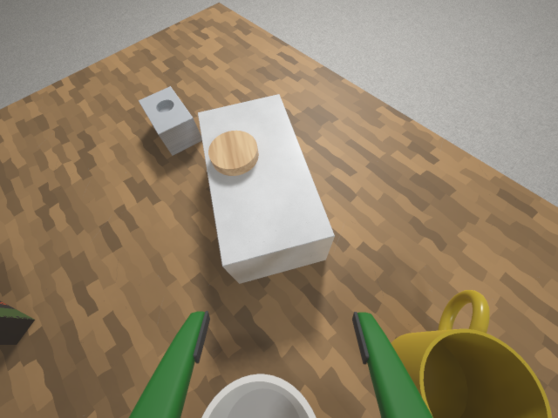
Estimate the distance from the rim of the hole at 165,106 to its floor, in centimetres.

Around 0.9cm.

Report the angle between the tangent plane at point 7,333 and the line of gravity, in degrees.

Around 0 deg.

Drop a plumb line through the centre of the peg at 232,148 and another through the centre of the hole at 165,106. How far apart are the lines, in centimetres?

Around 15.8cm.

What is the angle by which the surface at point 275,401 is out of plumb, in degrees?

Around 90 deg.

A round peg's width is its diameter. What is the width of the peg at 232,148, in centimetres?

Around 4.8cm.

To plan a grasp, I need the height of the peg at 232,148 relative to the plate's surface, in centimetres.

Around 1.1cm.

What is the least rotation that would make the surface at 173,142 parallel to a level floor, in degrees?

Around 90 deg.

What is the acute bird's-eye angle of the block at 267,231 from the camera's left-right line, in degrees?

Around 75 deg.

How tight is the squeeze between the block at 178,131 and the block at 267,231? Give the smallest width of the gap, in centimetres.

Around 3.2cm.

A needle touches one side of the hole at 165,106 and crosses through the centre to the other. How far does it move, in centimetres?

Around 2.4cm.

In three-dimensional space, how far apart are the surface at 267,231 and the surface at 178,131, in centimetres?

Around 20.5cm.

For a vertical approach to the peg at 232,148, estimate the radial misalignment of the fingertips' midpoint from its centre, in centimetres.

Around 16.3cm.

